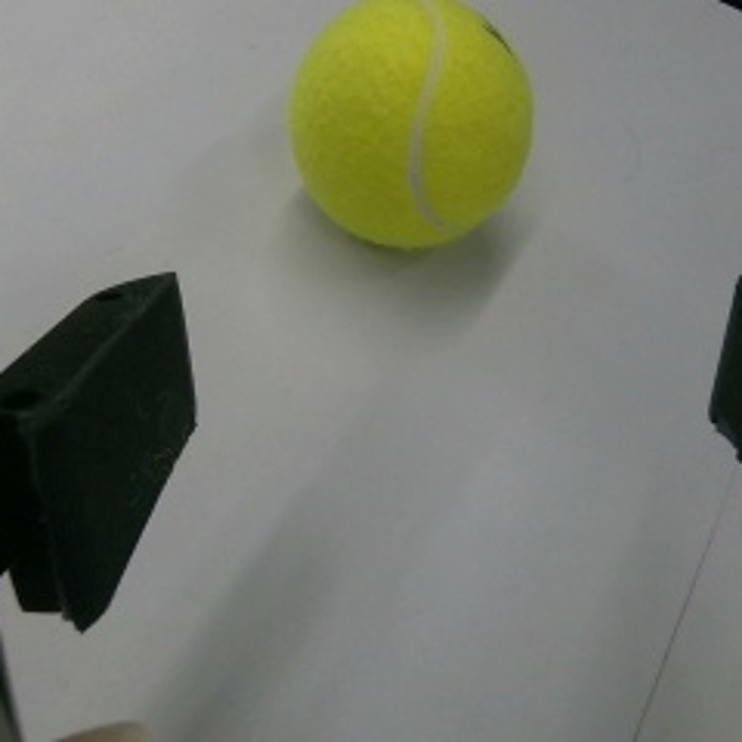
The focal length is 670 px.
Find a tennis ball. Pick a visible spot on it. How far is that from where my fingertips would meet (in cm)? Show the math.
Where the fingertips would meet: at (440, 342), depth ≈ 10.8 cm
Tennis ball: at (412, 106), depth ≈ 15.7 cm
Ahead = object depth − fingertip depth = 15.7 − 10.8 = 4.9 cm
Right of the fingertips ≈ -0.4 cm
Down from the fingertips ≈ -5.7 cm
Straight-line distance = √(ahead² + right² + down²) = √(4.9² + (-0.4)² + (-5.7)²) = 7.5 cm
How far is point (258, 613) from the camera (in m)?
0.142
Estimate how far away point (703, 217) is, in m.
0.239
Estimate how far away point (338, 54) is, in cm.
16.1
